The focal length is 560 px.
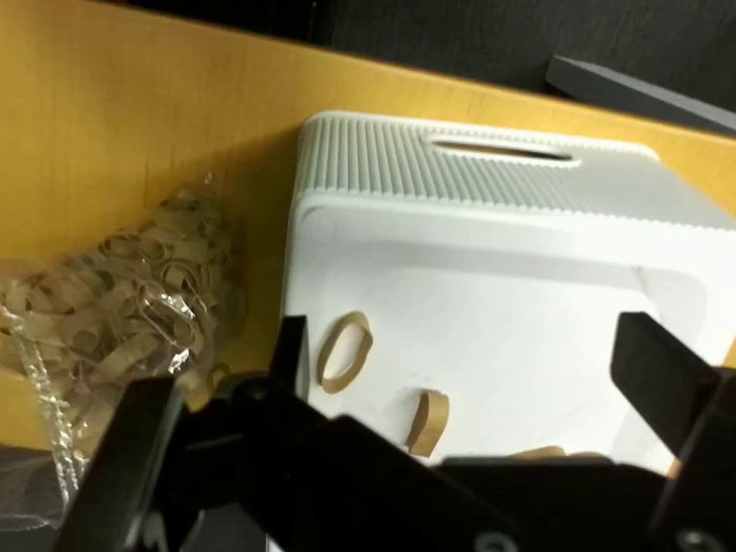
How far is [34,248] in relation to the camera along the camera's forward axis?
0.48 m

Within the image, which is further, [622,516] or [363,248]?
[363,248]

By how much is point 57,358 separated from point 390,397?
19.3cm

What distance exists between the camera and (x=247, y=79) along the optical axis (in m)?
0.42

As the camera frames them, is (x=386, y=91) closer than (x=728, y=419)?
No

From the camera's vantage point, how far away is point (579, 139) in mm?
437

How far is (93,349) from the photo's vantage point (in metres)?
0.33

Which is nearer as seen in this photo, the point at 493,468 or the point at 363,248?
the point at 493,468

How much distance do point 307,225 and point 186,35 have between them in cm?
20.9

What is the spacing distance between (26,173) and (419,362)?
1.166 ft

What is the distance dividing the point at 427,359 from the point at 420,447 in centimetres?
6.3

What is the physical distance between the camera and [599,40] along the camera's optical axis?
1.12 m

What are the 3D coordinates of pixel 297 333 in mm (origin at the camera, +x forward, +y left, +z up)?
(146, 18, -15)

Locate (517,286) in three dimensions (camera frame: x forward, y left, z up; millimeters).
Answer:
(324, -85, -6)

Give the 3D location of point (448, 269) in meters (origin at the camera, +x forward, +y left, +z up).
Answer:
(0.319, -0.046, 0.004)

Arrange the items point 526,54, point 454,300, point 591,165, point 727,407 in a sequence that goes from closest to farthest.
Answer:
point 727,407
point 454,300
point 591,165
point 526,54

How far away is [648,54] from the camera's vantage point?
113.5 centimetres

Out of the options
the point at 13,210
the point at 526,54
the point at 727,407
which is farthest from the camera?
the point at 526,54

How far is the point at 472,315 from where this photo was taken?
1.092 feet

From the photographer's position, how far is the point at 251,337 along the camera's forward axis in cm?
52.4

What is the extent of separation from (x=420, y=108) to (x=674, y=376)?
1.112 ft

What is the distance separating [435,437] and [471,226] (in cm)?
14.1

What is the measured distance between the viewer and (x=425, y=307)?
33.0 cm
